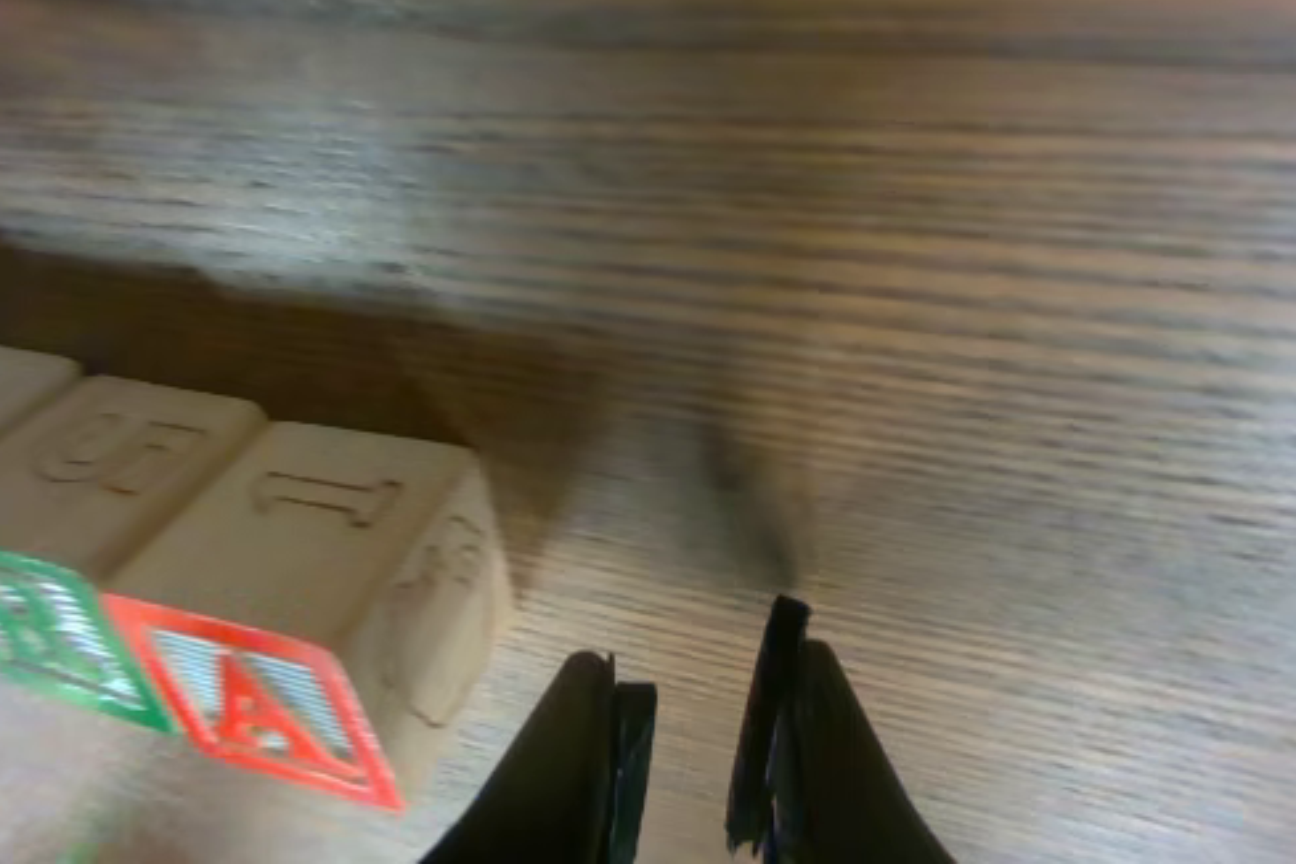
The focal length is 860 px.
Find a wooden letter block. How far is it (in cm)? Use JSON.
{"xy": [335, 549], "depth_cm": 9.1}
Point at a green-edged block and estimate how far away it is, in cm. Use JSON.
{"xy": [27, 608], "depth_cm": 9.7}
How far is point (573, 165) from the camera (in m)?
0.079
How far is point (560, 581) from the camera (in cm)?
11.4
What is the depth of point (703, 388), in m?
0.088
